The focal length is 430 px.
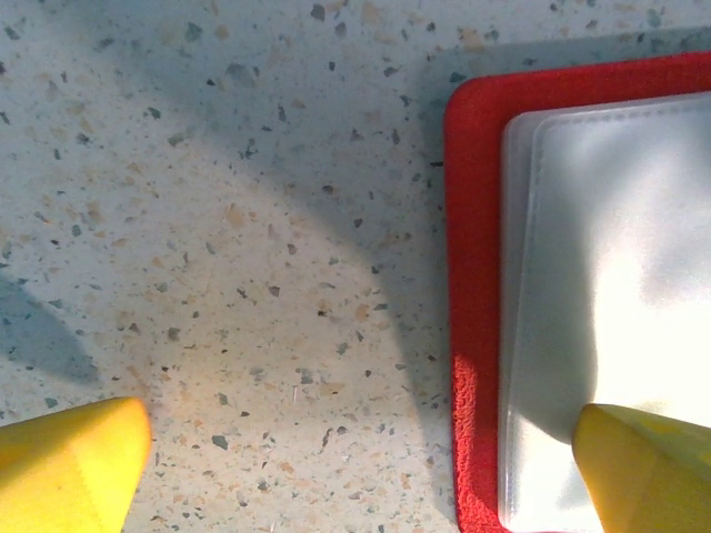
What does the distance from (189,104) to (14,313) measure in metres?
0.059

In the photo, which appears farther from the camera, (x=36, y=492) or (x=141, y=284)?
(x=141, y=284)

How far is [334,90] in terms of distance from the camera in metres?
0.077

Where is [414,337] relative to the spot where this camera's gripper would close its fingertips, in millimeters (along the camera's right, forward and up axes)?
(11, -1, 19)

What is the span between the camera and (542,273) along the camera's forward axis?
0.083m

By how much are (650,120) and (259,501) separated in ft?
0.379

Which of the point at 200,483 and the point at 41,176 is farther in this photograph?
the point at 200,483

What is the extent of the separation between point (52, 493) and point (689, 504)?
0.315 feet

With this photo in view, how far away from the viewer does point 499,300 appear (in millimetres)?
86

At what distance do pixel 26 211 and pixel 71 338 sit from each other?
28 mm

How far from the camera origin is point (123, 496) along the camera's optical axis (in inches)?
3.33

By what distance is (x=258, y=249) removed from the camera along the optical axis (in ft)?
0.282

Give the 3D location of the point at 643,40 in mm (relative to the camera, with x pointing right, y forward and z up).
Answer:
(50, 74, 39)

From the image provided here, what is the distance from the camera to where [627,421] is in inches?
3.12

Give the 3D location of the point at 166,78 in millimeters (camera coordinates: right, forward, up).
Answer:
(-34, 76, 33)

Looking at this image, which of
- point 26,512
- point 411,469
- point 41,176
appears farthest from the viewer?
point 411,469

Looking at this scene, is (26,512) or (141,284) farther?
(141,284)

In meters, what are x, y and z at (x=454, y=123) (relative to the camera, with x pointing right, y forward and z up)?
(0.017, 0.075, 0.025)

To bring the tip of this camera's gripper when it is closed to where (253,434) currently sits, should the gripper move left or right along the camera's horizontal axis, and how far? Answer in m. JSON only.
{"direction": "left", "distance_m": 0.025}

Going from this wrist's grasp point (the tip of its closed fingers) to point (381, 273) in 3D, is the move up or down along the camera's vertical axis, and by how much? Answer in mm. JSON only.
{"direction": "up", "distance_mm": 33}

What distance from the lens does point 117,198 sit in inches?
3.26

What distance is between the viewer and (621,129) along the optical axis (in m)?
0.073

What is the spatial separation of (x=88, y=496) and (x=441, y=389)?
0.229 ft

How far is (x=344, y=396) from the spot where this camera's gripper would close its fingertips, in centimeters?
0.7

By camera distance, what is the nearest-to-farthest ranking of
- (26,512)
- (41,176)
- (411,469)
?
(26,512) → (41,176) → (411,469)

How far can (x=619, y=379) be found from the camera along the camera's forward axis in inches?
3.60
